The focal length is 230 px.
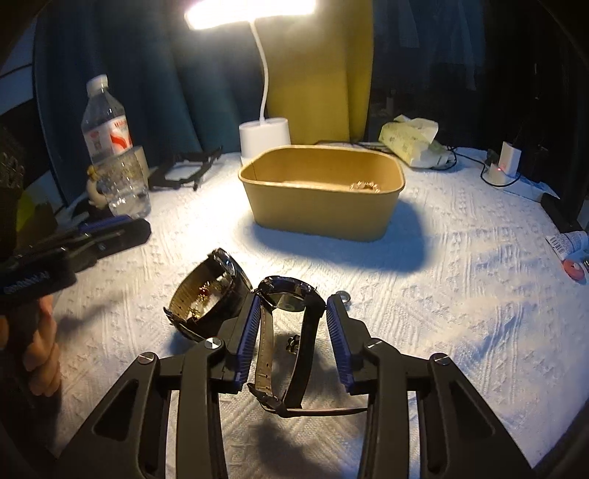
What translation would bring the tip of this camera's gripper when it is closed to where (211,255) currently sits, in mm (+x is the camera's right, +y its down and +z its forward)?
(-64, -28, 39)

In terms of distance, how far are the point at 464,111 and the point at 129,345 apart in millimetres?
796

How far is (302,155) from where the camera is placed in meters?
0.279

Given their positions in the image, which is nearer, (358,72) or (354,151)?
(354,151)

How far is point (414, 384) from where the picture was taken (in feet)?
0.201

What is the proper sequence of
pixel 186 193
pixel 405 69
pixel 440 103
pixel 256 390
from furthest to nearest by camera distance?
pixel 440 103 → pixel 405 69 → pixel 186 193 → pixel 256 390

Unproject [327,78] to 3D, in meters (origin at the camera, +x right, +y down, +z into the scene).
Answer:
(0.066, -0.315, 0.343)

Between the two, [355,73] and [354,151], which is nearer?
[354,151]

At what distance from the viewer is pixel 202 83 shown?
0.344m

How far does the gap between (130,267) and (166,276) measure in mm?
59

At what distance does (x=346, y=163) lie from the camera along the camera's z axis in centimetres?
26.7

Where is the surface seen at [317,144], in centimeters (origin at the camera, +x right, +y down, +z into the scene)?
(5.3, -21.4, 45.1)

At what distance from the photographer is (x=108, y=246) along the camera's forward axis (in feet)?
0.339

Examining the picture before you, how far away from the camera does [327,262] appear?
0.193 metres

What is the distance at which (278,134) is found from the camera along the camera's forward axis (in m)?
0.371

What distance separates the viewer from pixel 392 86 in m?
0.396

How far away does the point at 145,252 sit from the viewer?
0.220 meters

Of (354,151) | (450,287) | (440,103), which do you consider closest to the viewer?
(450,287)

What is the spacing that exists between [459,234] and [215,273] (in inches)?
9.85

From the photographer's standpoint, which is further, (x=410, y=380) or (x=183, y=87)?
(x=183, y=87)

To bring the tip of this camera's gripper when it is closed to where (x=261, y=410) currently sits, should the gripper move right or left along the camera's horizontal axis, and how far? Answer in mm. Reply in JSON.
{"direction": "left", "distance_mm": 19}

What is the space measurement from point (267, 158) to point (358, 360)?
25.6 centimetres

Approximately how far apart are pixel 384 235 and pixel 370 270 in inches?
2.03

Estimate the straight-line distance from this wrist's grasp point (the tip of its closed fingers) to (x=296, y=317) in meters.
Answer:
0.030

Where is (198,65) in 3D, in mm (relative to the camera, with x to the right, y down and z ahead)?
(-187, -352, 312)

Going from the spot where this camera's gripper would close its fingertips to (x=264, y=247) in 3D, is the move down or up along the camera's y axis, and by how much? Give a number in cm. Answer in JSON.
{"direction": "up", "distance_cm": 3.4}

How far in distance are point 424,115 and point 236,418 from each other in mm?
647
